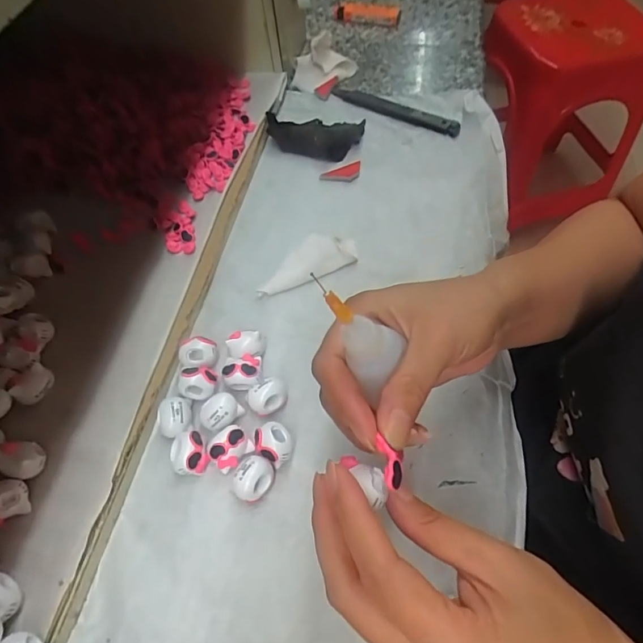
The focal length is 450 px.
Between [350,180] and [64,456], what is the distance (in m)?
0.309

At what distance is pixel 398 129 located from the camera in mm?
443

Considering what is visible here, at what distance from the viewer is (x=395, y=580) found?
151mm

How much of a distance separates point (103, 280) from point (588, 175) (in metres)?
1.732

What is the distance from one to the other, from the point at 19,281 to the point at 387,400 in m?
0.295

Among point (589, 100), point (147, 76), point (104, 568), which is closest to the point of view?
point (104, 568)

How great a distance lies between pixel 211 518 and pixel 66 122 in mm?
350

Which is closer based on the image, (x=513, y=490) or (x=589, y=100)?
(x=513, y=490)

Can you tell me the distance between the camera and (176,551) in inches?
10.24

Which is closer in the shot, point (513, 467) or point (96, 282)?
point (513, 467)

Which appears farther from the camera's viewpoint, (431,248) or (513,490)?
(431,248)

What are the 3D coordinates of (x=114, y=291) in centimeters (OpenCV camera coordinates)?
(-16.0, -2.3, 35.1)

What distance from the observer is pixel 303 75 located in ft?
1.592

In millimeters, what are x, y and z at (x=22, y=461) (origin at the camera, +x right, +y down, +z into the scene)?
(-170, 79, 259)

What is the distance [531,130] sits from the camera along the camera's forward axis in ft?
3.340

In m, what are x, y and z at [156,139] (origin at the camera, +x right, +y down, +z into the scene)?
(-0.149, -0.165, 0.411)

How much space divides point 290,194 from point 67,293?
0.198 m

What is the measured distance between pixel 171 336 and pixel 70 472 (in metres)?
0.101

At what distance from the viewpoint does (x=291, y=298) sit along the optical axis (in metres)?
0.344

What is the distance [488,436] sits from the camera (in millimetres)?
288

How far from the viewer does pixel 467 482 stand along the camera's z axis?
271 mm

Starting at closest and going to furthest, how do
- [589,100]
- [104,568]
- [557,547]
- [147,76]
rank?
[104,568]
[557,547]
[147,76]
[589,100]

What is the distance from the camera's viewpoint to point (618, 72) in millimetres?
971
